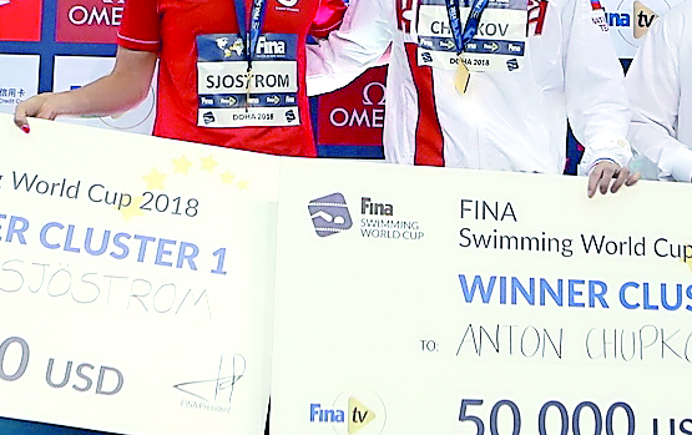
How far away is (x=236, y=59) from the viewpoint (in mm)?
2391

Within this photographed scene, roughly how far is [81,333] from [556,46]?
134cm

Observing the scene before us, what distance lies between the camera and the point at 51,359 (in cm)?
206

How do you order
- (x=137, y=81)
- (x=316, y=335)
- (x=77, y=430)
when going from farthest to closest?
(x=77, y=430) → (x=137, y=81) → (x=316, y=335)

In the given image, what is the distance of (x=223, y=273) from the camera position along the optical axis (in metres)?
2.13

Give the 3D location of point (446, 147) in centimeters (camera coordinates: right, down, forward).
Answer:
(25, -17, 239)

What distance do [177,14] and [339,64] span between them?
1.44 ft

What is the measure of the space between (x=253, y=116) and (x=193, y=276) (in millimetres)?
468

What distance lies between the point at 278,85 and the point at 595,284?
2.90 ft

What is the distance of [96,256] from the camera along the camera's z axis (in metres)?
2.12

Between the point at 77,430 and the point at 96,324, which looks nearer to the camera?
the point at 96,324

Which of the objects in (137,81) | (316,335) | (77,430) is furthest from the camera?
(77,430)

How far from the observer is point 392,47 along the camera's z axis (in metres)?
2.51

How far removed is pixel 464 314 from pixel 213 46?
35.5 inches

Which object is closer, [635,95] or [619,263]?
[619,263]

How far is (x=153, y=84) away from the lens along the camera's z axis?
3066 millimetres

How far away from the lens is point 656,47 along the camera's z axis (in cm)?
273

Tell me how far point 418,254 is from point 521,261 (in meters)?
0.24

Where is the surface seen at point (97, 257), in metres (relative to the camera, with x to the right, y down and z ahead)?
(-0.55, 0.09, 2.12)

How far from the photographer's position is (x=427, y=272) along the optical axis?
7.08ft

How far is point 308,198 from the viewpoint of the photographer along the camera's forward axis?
2.09 metres

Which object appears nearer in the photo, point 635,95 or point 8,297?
point 8,297

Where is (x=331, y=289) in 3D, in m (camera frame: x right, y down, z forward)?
(-0.03, 0.15, 2.09)
